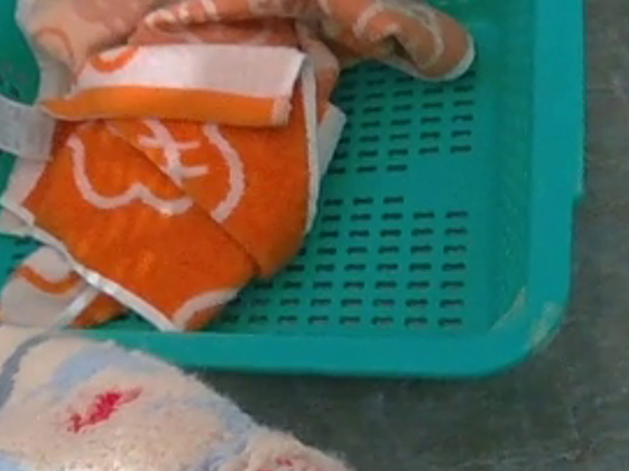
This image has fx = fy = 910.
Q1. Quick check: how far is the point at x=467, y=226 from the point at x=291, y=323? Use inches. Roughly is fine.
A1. 4

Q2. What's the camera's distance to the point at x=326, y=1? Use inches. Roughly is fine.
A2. 17

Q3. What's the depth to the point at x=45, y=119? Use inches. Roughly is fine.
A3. 19

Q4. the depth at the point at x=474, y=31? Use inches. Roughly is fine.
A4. 19

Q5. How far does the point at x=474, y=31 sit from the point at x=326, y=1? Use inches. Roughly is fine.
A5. 4

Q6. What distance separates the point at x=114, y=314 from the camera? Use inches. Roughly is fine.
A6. 18

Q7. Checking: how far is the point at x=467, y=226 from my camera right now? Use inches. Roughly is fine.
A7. 17

